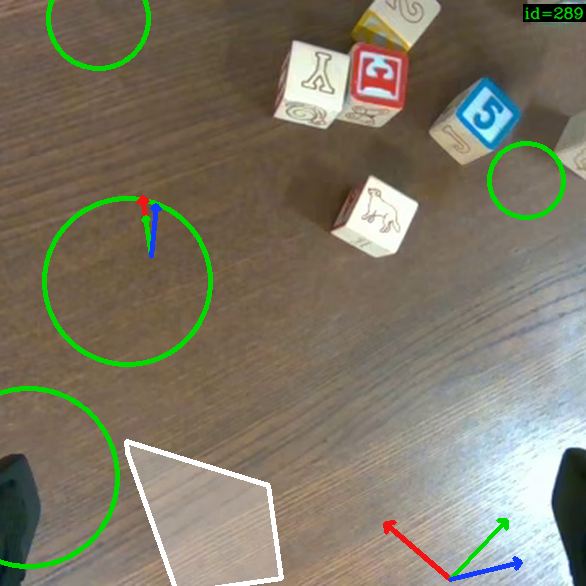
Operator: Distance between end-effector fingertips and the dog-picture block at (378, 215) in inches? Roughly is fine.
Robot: 8 inches.
